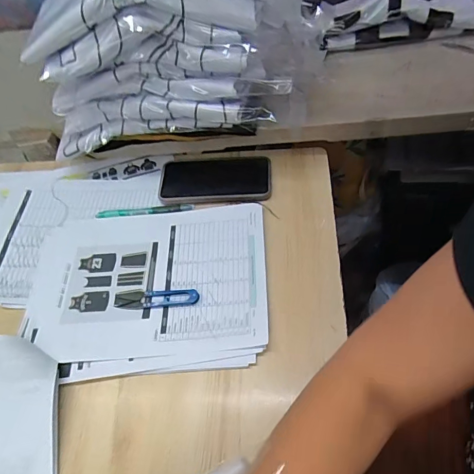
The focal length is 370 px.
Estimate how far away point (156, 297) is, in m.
0.460
